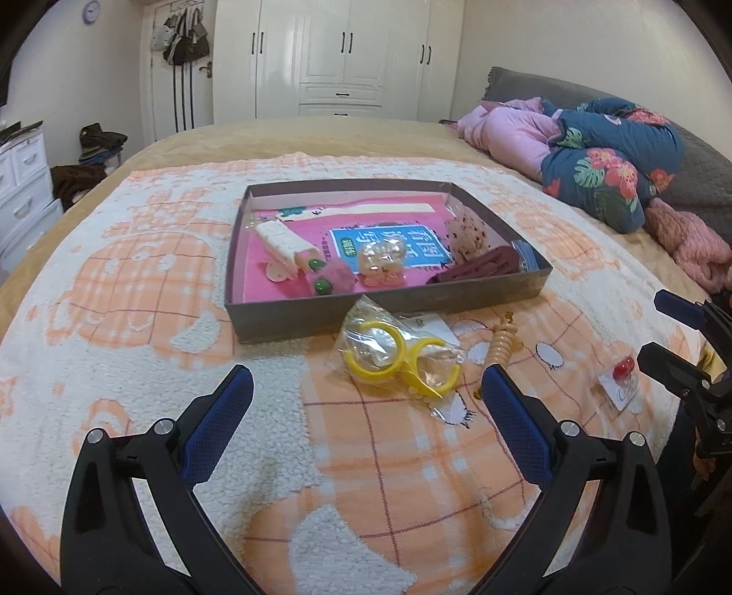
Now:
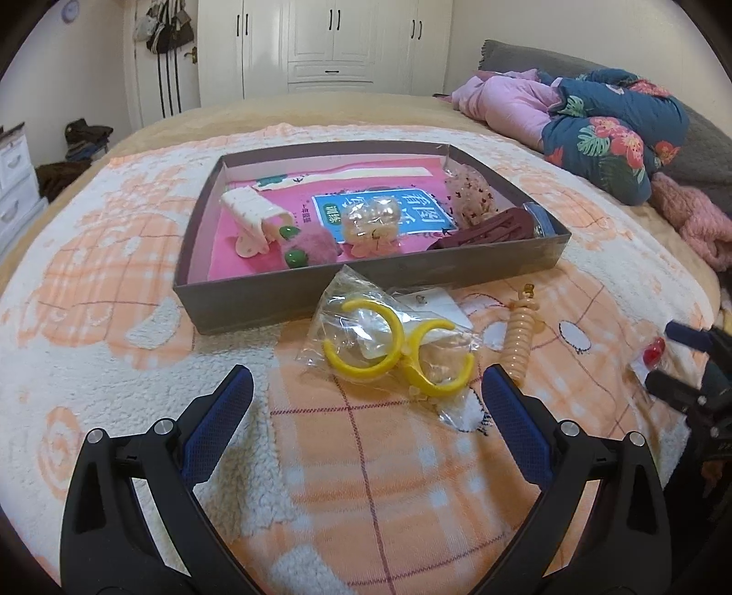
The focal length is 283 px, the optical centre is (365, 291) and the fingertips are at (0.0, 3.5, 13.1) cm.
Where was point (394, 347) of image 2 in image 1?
[398, 357]
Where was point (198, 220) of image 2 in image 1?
[235, 247]
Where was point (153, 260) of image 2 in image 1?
[190, 277]
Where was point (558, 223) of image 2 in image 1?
[542, 258]
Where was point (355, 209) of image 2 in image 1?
[369, 247]
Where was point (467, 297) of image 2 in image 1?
[458, 321]
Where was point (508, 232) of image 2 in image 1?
[496, 267]
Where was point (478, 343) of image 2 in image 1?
[463, 357]
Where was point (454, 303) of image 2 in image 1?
[446, 326]
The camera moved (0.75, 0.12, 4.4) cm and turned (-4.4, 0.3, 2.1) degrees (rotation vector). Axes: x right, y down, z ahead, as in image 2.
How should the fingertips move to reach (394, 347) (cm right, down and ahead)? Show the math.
Same point in image 1: (398, 357)
Lens distortion: too large to triangulate
Depth by eye ~ 12.1 cm
Right of the camera = (x - centre x) * depth / focal length = (394 - 365) * 12.1 / 283 = 1.2 cm
Down from the camera = (y - centre y) * depth / focal length = (347 - 291) * 12.1 / 283 = 2.4 cm
Offset = (right, down, depth) - fingertips = (1.2, 2.4, 12.1) - (0.0, 3.5, 13.1) = (1.2, -1.1, -1.0) cm
Between the fingers? maybe
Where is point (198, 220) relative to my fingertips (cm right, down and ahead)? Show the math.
Same point in image 1: (235, 247)
Lens distortion: too large to triangulate
Depth by eye ~ 17.9 cm
Right of the camera ~ -12.4 cm
Down from the camera ~ -5.2 cm
Offset = (right, down, depth) - fingertips = (-12.4, -5.2, 17.9) - (0.0, 3.5, 13.1) = (-12.4, -8.7, 4.8) cm
Between the fingers? no
